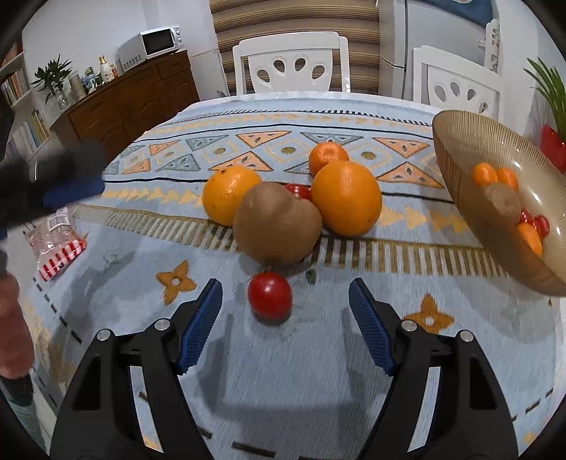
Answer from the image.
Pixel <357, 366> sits 11.1 centimetres from the camera.
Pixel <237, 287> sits 15.9 centimetres from the camera.
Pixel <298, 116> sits 32.3 centimetres from the camera.
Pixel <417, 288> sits 13.7 centimetres from the camera.
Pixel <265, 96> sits 48.3 centimetres from the camera.
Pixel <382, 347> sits 6.7 centimetres from the camera.
